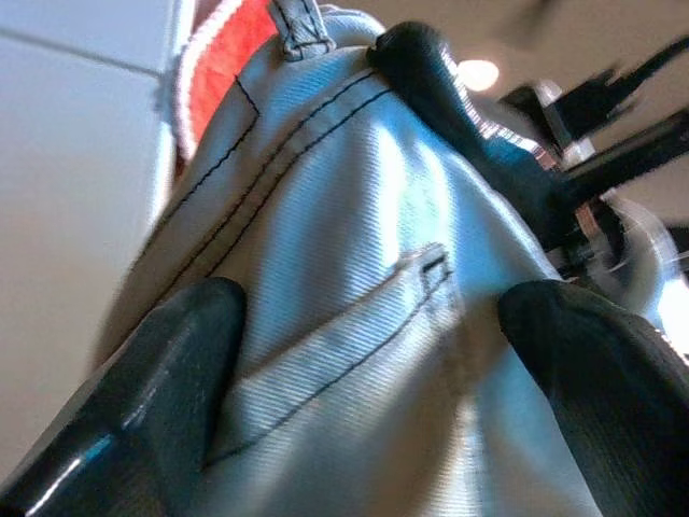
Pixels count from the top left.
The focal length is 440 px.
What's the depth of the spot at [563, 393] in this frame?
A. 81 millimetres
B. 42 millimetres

A.

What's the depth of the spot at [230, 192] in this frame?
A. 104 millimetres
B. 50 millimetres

A.

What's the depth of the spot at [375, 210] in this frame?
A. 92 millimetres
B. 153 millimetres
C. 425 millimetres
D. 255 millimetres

A.

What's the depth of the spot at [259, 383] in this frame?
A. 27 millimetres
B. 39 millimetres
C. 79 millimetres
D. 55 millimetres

C.

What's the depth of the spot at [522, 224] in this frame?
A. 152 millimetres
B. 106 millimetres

B.

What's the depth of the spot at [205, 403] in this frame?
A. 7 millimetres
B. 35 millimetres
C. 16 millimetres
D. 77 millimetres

D.

